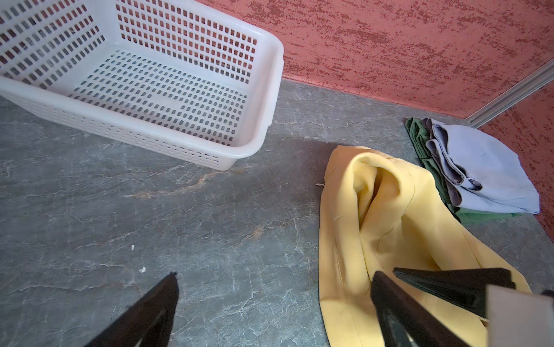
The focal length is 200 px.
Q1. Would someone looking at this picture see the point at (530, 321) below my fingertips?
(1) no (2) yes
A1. (2)

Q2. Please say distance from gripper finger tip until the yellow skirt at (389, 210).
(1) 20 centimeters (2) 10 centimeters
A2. (1)

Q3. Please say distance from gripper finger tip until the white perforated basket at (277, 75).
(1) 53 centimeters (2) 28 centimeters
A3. (2)

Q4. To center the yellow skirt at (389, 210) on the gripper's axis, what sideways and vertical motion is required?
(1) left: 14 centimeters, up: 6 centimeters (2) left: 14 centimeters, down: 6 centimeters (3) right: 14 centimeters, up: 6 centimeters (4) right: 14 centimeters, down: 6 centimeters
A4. (4)

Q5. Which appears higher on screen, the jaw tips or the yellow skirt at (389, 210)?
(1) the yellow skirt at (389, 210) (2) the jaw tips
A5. (1)

